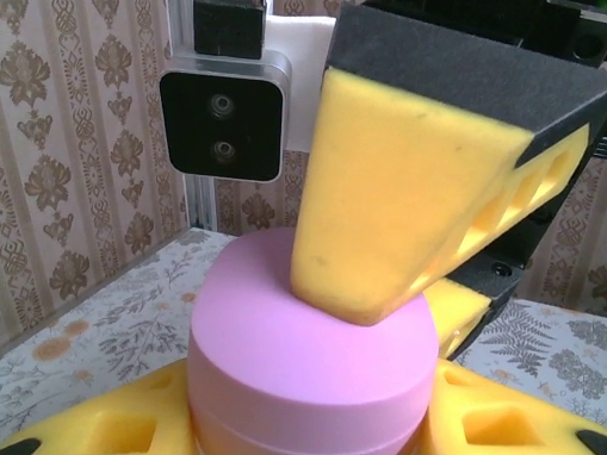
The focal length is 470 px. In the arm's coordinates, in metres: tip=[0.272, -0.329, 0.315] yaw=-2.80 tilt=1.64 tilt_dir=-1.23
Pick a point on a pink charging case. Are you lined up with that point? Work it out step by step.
Pink charging case: pixel (310, 400)
Going straight down, the gripper lands at: (306, 383)
Error right in the picture: about 0.000 m
Error up in the picture: about -0.027 m
Picture right, in the arm's axes = (cos(yaw), sin(yaw)) = (cos(-2.80), sin(-2.80)) = (-0.942, -0.335)
Picture up, in the arm's axes = (-sin(yaw), cos(yaw)) = (0.335, -0.942)
Move = error right * picture right + error up * picture up = 0.000 * (-0.942, -0.335) + (-0.027) * (0.335, -0.942) = (-0.009, 0.025) m
Target = tip + move = (0.272, -0.329) + (-0.009, 0.025) = (0.263, -0.304) m
Distance to move = sqrt((-0.009)^2 + 0.025^2) = 0.027 m
Lined up (within 0.02 m)? 0.027 >= 0.02, so no
